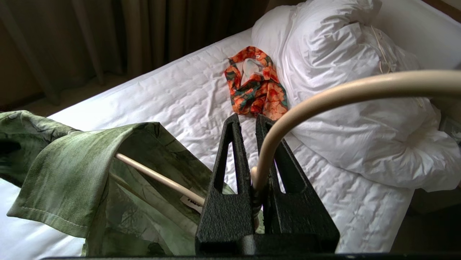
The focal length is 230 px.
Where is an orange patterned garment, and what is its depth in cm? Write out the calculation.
Position in the image: (258, 96)
Edge pixels: (229, 90), (278, 79)
Size in the image = √((278 - 229)² + (90 - 79)²) = 50 px
Actual size ≈ 22.2 cm
Depth = focal length × actual size / size in the image = 230 × 22.2 / 50 = 102.1 cm
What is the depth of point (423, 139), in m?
1.00
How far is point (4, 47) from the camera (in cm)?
125.0
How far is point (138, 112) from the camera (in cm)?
89.7
